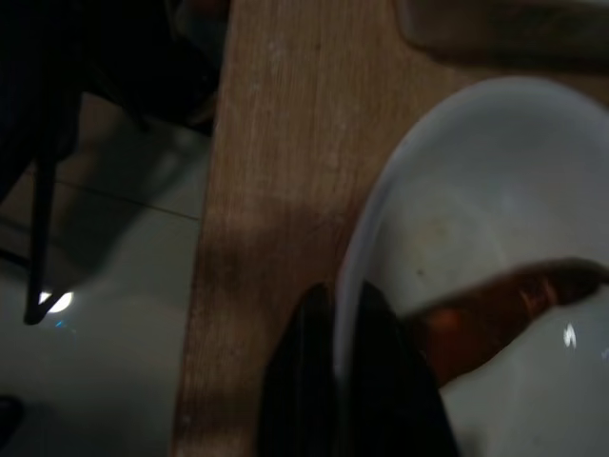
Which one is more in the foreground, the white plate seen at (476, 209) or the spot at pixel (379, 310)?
The spot at pixel (379, 310) is the nearer one.

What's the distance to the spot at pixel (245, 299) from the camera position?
That's 5.9 inches.

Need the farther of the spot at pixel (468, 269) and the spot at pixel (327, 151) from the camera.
That's the spot at pixel (327, 151).

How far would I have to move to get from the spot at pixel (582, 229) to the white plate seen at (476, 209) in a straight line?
I'd say 1.6 inches.

